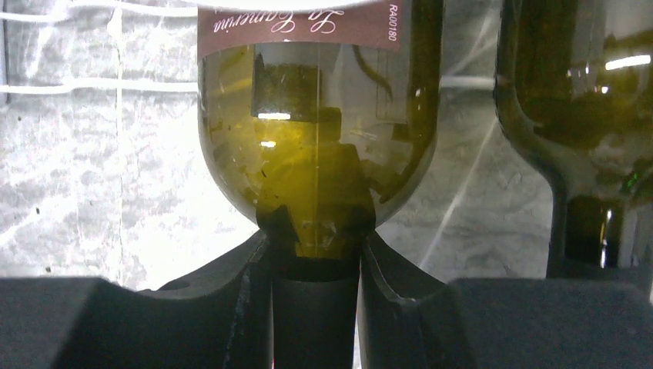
Prompt: What's the z-distance of the wine bottle at <316, 131> from the camera? In centimeters, please. Digits only.
Response: 8.2

Prompt: What's the z-distance of the spot at pixel <477, 114> from the camera? In centimeters, please. Digits only.
Response: 15.6

Prompt: What's the z-distance of the spot at pixel <259, 147> from the camera? In centimeters, please. Digits only.
Response: 8.7

Prompt: What's the z-distance of the spot at pixel <212, 98> from the camera? In centimeters, please. Digits only.
Response: 8.9

